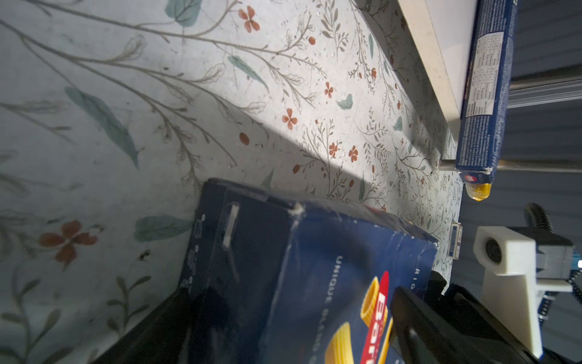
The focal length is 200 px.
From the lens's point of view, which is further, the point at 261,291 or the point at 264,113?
the point at 264,113

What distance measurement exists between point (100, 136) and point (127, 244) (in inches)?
1.82

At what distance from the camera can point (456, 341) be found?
64 millimetres

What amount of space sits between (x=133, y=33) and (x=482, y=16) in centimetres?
38.2

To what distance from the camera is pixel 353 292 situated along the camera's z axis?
0.099m

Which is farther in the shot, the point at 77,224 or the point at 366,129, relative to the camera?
the point at 366,129

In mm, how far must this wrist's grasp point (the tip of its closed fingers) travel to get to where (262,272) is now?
35

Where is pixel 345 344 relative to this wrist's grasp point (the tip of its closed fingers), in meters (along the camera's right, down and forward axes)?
(0.027, 0.026, 0.006)

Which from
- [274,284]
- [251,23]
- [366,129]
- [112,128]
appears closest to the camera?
[274,284]

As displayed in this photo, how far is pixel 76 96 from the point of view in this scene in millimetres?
80

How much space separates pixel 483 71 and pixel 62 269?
15.57 inches

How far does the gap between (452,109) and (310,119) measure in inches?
7.68

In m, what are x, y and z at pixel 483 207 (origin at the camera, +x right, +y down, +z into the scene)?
(0.620, 0.078, 0.656)

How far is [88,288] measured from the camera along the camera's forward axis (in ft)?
0.285

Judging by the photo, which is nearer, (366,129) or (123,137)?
(123,137)

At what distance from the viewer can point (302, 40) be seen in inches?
6.16

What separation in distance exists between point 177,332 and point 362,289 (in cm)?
8.6

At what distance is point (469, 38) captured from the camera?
252mm

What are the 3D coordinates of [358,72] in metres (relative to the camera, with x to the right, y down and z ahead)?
(0.070, -0.106, 0.211)

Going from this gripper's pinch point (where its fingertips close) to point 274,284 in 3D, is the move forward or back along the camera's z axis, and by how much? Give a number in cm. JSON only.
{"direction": "back", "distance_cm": 2.9}

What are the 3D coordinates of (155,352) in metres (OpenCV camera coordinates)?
(-0.048, 0.056, 0.071)

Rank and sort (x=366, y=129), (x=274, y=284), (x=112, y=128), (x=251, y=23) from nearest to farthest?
1. (x=274, y=284)
2. (x=112, y=128)
3. (x=251, y=23)
4. (x=366, y=129)

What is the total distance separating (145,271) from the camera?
3.95 inches

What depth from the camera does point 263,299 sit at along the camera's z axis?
67 mm

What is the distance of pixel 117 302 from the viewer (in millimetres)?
94

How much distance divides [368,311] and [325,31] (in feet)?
0.647

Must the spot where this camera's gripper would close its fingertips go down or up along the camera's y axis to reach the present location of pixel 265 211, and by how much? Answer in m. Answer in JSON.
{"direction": "up", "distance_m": 0.040}
